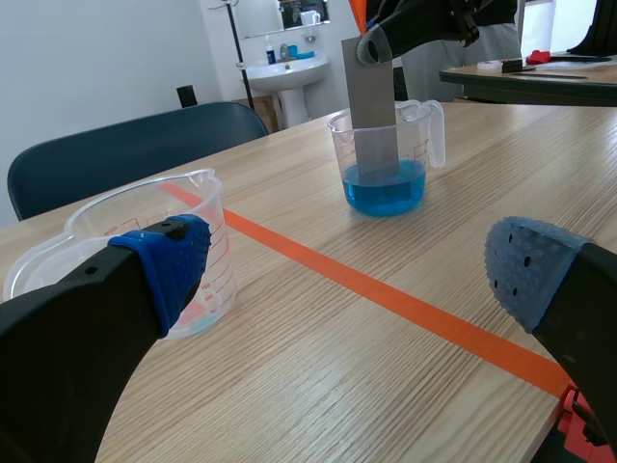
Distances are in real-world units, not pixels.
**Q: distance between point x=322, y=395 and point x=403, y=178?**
21.5 centimetres

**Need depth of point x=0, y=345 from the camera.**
5.4 centimetres

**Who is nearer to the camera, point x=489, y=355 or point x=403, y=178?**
point x=489, y=355

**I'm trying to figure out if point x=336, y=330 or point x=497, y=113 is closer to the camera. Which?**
point x=336, y=330

